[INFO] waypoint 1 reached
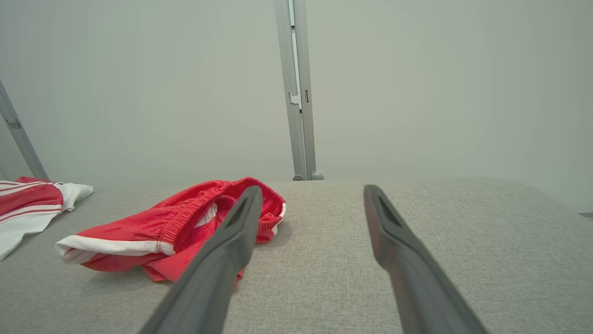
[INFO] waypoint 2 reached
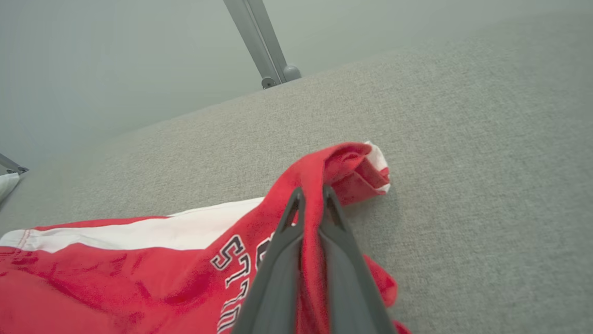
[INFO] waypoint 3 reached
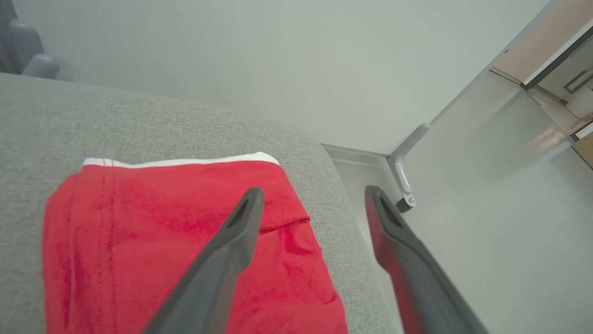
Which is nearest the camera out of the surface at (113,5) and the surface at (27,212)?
the surface at (27,212)
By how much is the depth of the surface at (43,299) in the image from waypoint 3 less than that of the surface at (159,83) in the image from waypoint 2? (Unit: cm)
46.5 centimeters
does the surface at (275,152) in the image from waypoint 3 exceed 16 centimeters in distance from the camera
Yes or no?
yes
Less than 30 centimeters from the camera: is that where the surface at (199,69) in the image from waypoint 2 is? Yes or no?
no
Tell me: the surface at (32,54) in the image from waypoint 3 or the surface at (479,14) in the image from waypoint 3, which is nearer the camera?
the surface at (32,54) in the image from waypoint 3
